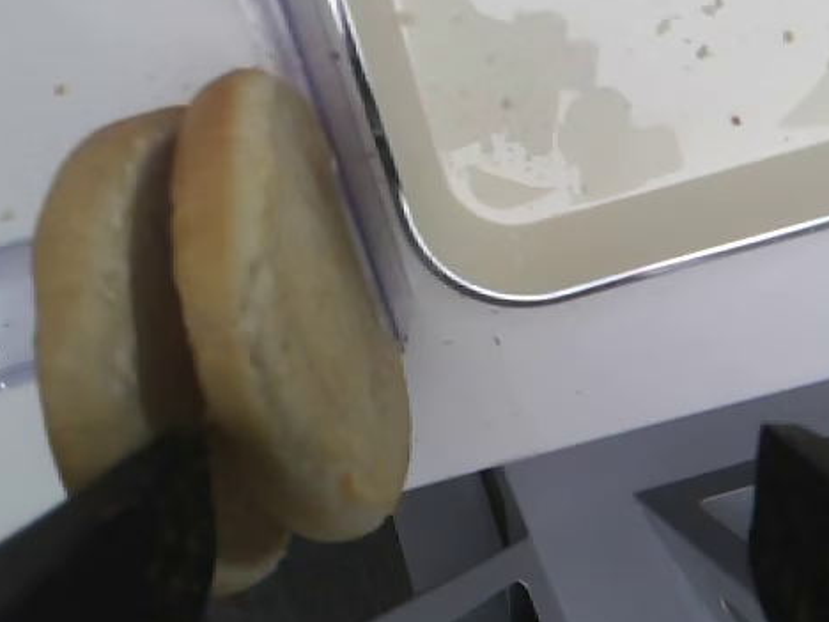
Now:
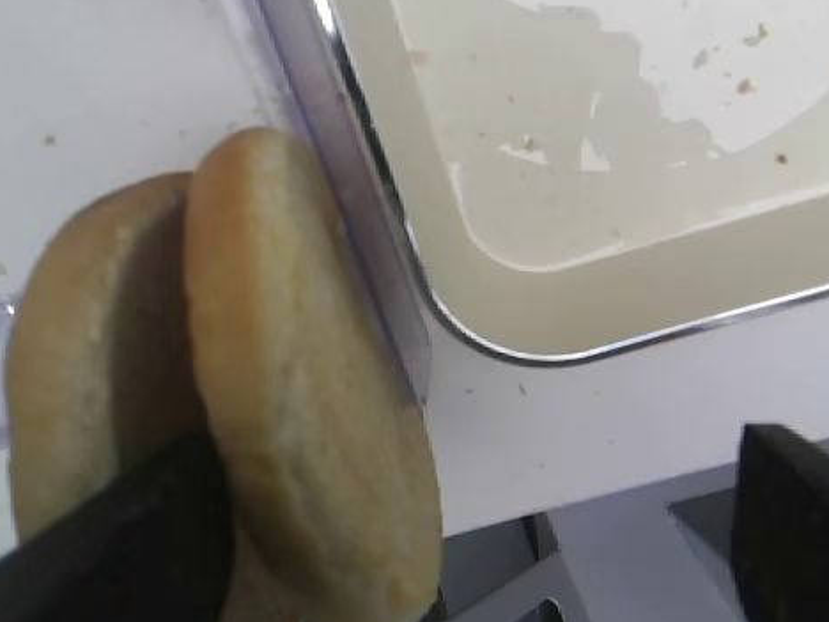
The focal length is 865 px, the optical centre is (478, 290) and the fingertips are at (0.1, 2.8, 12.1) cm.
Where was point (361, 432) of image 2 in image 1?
[330, 350]
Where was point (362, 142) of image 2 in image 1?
[355, 92]
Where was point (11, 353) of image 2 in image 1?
[40, 239]
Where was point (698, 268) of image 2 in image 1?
[661, 219]
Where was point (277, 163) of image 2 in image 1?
[262, 97]
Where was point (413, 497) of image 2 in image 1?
[381, 421]
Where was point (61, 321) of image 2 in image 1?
[86, 208]
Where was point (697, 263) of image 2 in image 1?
[659, 215]
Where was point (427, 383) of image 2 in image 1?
[409, 331]
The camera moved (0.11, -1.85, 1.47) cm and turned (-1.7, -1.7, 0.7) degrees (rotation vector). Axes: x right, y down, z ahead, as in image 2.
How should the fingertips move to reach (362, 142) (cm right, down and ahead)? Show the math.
Same point in image 1: (355, 92)
Lens distortion: small
Without the rotation = (355, 92) rotated by (1.7, 1.7, -0.7) degrees = (378, 67)
Shift in y = 67 - 142 = -75 px
Pixels from centre = 67 - 290 = -223 px
Depth = (focal length × move down - pixels from centre × move ahead) / shift = (865 × (-1.85) - (-223) × 1.47) / (-75) = (-1600.25 - (-327.81)) / (-75) = -1272.44 / (-75) = 17.0 cm
Right of the camera = (x - centre x) × depth / focal length = (362 - 478) × 17.0 / 865 = -2.3 cm
Down from the camera = (y - centre y) × depth / focal length = (142 - 290) × 17.0 / 865 = -2.9 cm
Offset = (right, down, depth) - fingertips = (-2.3, -2.9, 17.0) - (0.1, 2.8, 12.1) = (-2.4, -5.7, 4.9) cm
Between the fingers? no
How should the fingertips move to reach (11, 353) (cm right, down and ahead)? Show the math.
Same point in image 1: (40, 239)
Lens distortion: small
Without the rotation = (40, 239) rotated by (1.7, 1.7, -0.7) degrees = (70, 219)
Shift in y = 219 - 353 = -134 px
Pixels from centre = 219 - 290 = -71 px
Depth = (focal length × move down - pixels from centre × move ahead) / shift = (865 × (-1.85) - (-71) × 1.47) / (-134) = (-1600.25 - (-104.37)) / (-134) = -1495.88 / (-134) = 11.2 cm
Right of the camera = (x - centre x) × depth / focal length = (11 - 478) × 11.2 / 865 = -6.0 cm
Down from the camera = (y - centre y) × depth / focal length = (353 - 290) × 11.2 / 865 = 0.8 cm
Offset = (right, down, depth) - fingertips = (-6.0, 0.8, 11.2) - (0.1, 2.8, 12.1) = (-6.1, -2.0, -0.9) cm
Between the fingers? no
